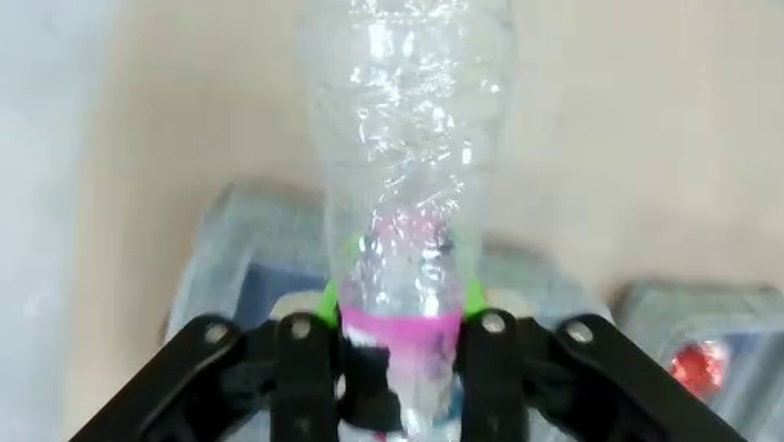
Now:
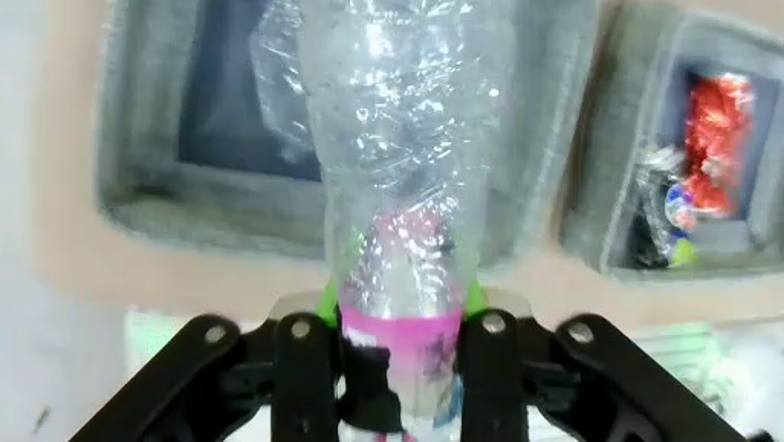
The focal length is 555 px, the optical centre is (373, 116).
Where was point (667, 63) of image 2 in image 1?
hidden
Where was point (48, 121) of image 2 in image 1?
[81, 377]
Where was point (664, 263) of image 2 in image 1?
out of view
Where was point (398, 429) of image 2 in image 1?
moved
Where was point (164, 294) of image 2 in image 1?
out of view
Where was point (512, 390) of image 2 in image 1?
on the gripper
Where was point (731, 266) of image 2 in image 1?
out of view
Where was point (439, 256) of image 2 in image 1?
moved
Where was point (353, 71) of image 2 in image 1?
moved
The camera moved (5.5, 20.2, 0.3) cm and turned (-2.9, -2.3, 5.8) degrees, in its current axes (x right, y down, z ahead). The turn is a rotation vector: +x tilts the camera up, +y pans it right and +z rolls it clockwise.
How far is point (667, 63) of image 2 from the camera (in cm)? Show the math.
In image 1: hidden, so can't triangulate
Depth by eye ≈ 34.7 cm
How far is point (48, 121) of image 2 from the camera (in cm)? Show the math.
In image 1: (81, 377)
Lens distortion: too large to triangulate
Depth by eye ≈ 37.3 cm
